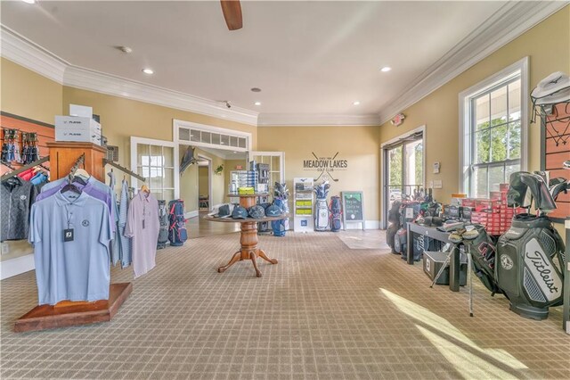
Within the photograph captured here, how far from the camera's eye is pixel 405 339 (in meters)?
1.95

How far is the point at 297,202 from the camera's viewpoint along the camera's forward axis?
6.78 m

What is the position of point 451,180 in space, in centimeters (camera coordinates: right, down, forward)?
(269, -15, 400)

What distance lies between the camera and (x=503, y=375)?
1574 mm

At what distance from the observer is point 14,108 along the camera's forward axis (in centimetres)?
340

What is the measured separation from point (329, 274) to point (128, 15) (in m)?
4.07

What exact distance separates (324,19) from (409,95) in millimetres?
3146

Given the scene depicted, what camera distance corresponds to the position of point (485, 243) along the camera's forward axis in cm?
265

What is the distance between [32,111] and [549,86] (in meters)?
6.39

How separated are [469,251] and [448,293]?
64 cm

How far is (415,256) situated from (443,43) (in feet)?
10.4

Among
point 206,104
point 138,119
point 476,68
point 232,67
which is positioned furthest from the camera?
point 206,104

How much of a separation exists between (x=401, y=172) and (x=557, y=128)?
3877 mm

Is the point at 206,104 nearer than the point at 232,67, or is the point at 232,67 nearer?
the point at 232,67

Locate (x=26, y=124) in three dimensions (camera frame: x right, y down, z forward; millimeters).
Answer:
(-3679, -931, 3508)

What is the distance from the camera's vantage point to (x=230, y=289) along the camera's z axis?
2936mm

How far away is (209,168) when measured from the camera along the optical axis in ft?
34.8

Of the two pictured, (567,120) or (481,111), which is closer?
(567,120)

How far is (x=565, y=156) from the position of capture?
92.4 inches

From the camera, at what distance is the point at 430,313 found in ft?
7.68

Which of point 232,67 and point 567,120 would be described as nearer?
point 567,120

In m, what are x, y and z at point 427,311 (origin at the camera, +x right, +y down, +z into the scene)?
(1.38, 1.17, 2.38)

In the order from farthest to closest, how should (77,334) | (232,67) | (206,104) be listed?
(206,104) > (232,67) > (77,334)
